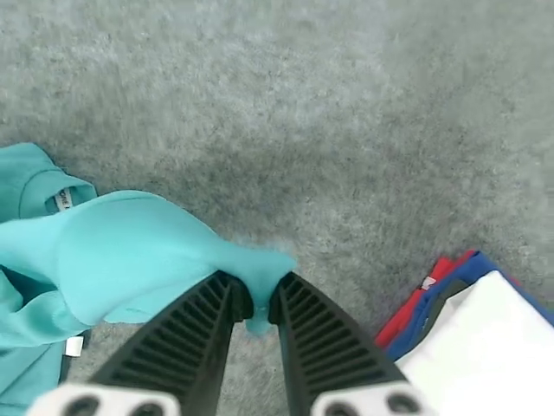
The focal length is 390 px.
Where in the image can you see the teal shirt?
(131,251)

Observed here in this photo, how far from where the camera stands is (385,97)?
30.3 cm

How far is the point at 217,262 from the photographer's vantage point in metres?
0.130

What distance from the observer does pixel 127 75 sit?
0.279 metres

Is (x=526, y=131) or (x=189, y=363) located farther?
(x=526, y=131)

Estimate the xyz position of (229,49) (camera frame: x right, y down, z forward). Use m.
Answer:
(-0.041, -0.117, 0.288)

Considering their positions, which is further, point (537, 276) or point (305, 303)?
point (537, 276)

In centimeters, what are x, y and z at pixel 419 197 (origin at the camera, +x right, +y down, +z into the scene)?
(10.4, -0.9, 30.5)

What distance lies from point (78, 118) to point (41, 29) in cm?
6.7

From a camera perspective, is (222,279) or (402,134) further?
(402,134)

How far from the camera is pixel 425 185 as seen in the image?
1.003 ft

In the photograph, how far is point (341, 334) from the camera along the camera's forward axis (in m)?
0.098

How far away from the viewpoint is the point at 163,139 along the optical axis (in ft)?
0.921

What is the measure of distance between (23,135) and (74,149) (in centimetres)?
3.4

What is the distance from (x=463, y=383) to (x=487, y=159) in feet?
0.564

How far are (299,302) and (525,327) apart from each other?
19.6 centimetres

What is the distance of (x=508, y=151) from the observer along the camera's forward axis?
316 mm

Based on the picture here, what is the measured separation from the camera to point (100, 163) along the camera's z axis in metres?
0.275
